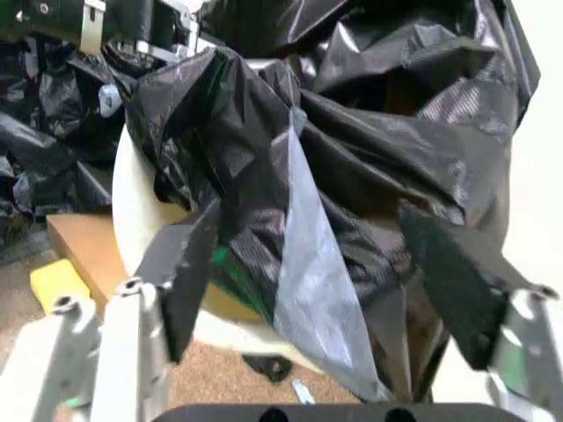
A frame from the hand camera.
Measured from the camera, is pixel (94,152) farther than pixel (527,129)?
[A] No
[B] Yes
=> [B]
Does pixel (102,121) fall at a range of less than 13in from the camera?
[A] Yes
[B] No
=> [B]
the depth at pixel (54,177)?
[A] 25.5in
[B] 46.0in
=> [A]
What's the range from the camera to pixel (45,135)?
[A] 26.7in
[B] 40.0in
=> [A]
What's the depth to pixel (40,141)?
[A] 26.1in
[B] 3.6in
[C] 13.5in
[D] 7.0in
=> [A]
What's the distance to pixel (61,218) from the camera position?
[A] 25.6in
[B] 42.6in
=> [A]
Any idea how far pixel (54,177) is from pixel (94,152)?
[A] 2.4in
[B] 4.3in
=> [B]
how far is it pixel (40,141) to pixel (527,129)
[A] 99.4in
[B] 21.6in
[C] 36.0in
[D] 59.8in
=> [C]
